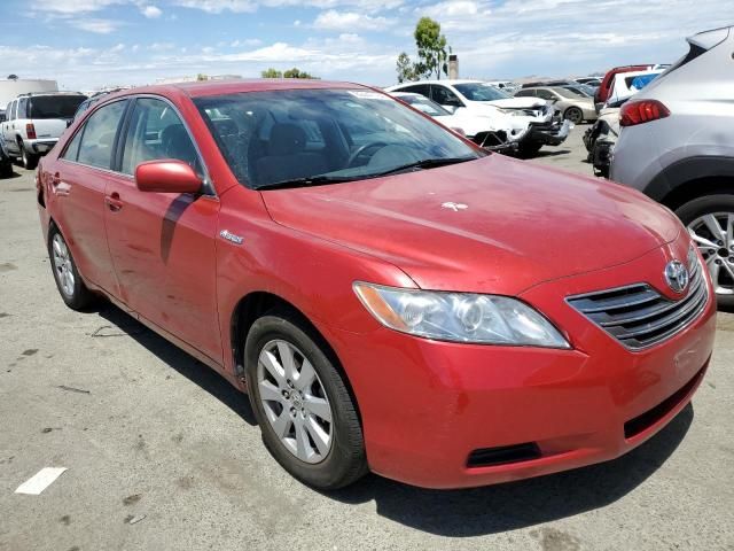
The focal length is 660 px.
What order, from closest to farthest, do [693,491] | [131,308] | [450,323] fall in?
[450,323] < [693,491] < [131,308]

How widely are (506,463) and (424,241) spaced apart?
78cm

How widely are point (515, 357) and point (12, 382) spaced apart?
10.4 feet

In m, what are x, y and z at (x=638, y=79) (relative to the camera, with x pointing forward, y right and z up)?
(13.21, 5.44, 3.92)

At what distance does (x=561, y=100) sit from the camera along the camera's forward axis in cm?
2414

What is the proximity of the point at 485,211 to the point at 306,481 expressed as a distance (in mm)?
1276

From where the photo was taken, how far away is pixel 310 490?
2641 millimetres

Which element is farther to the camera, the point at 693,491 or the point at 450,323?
the point at 693,491

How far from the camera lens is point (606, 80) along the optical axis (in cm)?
1515

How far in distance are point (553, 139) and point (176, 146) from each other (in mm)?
11586

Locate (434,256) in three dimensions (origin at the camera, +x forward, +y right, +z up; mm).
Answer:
(2172, 221, 62)

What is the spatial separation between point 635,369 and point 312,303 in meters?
1.09

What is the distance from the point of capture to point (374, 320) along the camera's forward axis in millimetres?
2109

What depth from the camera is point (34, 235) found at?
327 inches

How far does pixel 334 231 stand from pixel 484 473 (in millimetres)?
977

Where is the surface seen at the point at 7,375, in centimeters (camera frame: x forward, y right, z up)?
(396, -216, -60)

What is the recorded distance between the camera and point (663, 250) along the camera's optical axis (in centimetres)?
246

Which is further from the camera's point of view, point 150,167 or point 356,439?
point 150,167

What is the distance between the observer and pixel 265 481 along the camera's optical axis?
272cm

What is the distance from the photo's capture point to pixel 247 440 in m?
3.06

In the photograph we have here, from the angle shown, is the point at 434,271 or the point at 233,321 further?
the point at 233,321

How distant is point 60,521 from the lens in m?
2.55

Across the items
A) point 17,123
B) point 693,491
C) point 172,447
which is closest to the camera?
point 693,491
